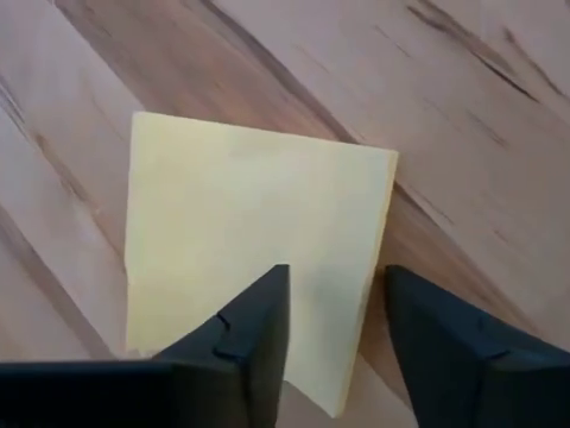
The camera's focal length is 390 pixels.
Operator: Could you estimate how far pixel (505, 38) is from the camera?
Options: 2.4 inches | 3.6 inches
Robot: 3.6 inches
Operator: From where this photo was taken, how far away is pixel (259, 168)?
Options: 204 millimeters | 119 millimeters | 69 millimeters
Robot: 119 millimeters
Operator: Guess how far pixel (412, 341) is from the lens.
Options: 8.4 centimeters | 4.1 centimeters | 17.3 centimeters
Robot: 8.4 centimeters
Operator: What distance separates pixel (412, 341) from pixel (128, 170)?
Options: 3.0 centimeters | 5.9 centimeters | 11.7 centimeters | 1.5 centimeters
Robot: 11.7 centimeters
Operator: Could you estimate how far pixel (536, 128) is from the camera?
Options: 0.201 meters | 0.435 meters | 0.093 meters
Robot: 0.093 meters
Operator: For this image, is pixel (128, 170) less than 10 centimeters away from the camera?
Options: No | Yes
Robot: No
